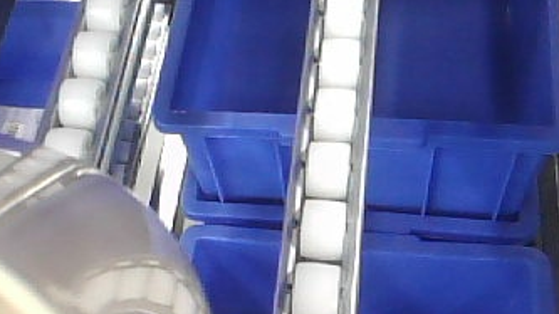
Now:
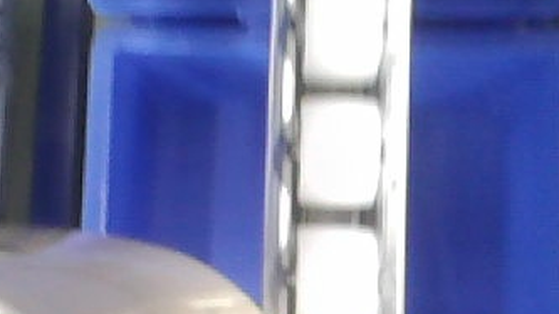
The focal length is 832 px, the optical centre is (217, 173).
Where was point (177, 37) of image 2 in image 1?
[243, 237]
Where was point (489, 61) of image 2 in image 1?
[479, 271]
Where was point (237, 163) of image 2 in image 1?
out of view
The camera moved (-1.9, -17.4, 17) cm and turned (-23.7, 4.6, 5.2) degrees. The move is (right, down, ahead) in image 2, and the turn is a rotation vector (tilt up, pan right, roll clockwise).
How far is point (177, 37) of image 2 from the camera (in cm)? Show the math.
Same point in image 1: (243, 237)
Lens distortion: small
With the camera's turn undone = (243, 237) rotated by (23.7, -4.6, -5.2) degrees = (164, -118)
Parallax in y = -118 - 37 = -155 px
Pixels from centre = -118 - 173 = -291 px
Depth = (focal length * move down - pixels from centre * move ahead) / parallax = (832 * (-17.4) - (-291) * 17) / (-155) = (-14476.8 - (-4947)) / (-155) = -9529.8 / (-155) = 61.5 cm
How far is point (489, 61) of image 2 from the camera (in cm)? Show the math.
Same point in image 1: (479, 271)
Lens distortion: small
With the camera's turn undone = (479, 271) rotated by (23.7, -4.6, -5.2) degrees = (408, -101)
Parallax in y = -101 - 61 = -162 px
Pixels from centre = -101 - 173 = -274 px
Depth = (focal length * move down - pixels from centre * move ahead) / parallax = (832 * (-17.4) - (-274) * 17) / (-162) = (-14476.8 - (-4658)) / (-162) = -9818.8 / (-162) = 60.6 cm
